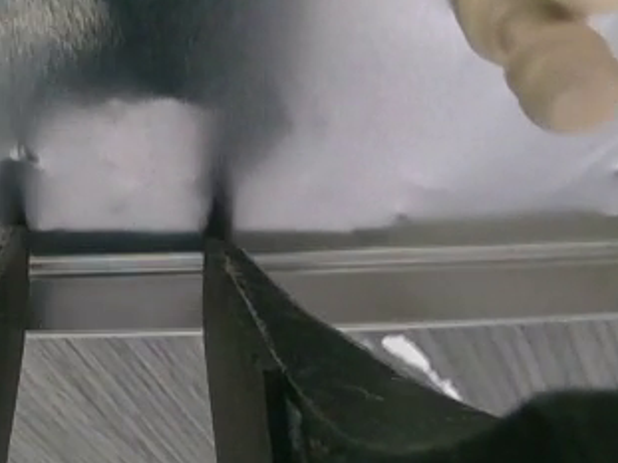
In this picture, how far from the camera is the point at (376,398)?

8.2 cm

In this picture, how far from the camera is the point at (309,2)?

12.5 cm

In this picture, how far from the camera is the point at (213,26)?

12.5 cm

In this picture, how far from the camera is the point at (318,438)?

6.5 cm

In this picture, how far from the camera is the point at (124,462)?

19.2 cm

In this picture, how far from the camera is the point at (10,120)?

13.1 cm

